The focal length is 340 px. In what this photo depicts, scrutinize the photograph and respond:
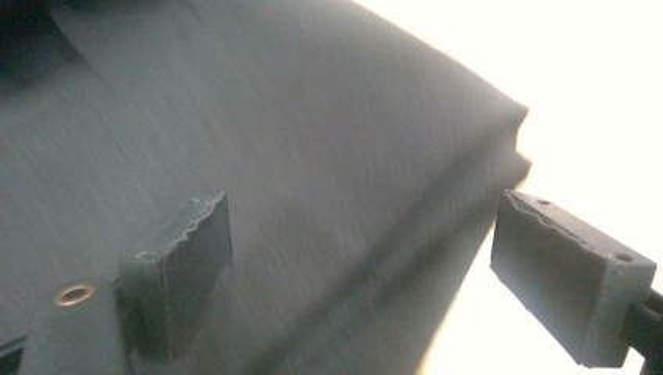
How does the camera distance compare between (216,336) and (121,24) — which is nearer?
(216,336)

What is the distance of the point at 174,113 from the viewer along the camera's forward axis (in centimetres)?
16.2

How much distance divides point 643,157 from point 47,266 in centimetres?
24.0

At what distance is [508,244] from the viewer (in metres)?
0.085

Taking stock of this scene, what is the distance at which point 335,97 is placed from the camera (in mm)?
164

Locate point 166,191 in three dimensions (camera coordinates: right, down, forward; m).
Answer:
(-0.066, 0.001, 0.136)

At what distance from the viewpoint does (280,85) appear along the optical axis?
167 mm

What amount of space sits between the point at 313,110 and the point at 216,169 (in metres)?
0.052

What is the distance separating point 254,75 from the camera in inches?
6.68

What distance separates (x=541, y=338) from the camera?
0.117 m

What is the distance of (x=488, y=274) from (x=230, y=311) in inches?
3.80

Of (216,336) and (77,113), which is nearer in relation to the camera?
(216,336)

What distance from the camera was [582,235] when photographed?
0.224 feet

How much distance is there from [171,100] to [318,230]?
0.321ft

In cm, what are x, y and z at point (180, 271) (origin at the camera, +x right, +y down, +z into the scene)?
(-2.8, 1.6, 6.4)

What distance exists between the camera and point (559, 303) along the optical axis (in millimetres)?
70

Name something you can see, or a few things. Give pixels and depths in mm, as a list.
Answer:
- garment [313,157]: 151 mm
